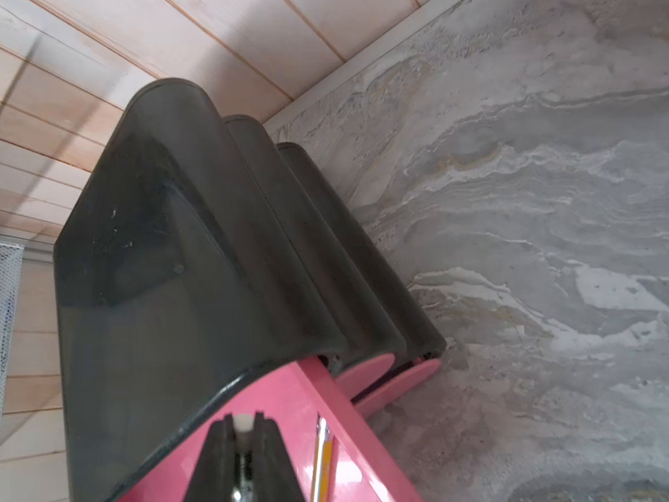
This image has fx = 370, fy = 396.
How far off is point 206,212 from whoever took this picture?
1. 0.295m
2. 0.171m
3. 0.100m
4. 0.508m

2

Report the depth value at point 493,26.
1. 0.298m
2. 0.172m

1

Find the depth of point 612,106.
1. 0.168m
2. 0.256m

2

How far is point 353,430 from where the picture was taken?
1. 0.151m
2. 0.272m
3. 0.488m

1

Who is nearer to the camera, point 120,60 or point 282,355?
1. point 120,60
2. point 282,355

2

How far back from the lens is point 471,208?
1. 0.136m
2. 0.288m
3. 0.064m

2

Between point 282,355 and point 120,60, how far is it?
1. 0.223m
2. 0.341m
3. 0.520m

2

